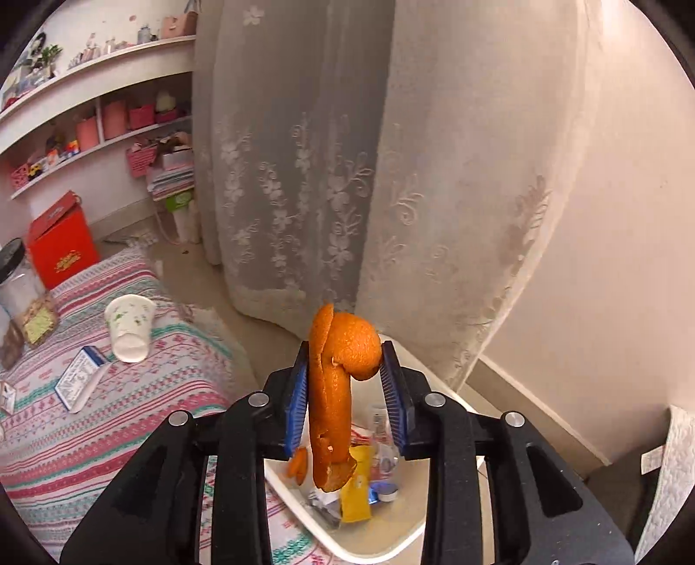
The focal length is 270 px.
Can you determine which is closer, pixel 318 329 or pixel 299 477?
pixel 318 329

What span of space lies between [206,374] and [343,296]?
0.21 meters

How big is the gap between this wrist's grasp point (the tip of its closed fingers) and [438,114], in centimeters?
16.5

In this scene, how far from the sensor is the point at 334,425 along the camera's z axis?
91 mm

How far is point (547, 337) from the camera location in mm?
396

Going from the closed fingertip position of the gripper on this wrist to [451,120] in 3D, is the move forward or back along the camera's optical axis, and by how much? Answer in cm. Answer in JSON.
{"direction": "forward", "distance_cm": 1.9}

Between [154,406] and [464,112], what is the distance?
0.40m

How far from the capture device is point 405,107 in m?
0.16

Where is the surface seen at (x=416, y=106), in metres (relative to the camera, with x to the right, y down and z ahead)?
(0.047, -0.123, 0.152)

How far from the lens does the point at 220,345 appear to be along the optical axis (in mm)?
415

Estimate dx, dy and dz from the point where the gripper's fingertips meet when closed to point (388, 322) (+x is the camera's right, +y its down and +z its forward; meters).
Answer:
(0.048, 0.010, 0.188)

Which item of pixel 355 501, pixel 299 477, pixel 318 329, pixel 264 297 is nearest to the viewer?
pixel 318 329

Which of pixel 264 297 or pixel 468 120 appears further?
pixel 264 297

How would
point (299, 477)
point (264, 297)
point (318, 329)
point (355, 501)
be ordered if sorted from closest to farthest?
1. point (318, 329)
2. point (355, 501)
3. point (299, 477)
4. point (264, 297)

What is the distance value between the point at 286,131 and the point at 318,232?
0.560 ft

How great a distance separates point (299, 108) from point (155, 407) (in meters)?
0.43

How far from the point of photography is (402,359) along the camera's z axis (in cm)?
32.5

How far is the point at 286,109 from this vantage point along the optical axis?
0.33 m

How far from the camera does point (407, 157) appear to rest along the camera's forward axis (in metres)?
0.18

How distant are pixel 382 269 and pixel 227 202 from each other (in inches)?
13.63

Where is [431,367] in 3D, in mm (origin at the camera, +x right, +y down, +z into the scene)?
(111, 112, 335)

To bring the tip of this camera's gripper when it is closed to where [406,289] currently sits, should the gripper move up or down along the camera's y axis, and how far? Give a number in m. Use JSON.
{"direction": "up", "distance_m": 0.031}

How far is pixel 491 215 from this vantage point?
18.7 cm

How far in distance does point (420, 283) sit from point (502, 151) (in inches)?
5.81

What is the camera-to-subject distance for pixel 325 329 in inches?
4.16

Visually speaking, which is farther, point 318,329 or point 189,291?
point 189,291

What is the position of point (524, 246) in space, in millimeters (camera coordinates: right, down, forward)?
(140, -29, 177)
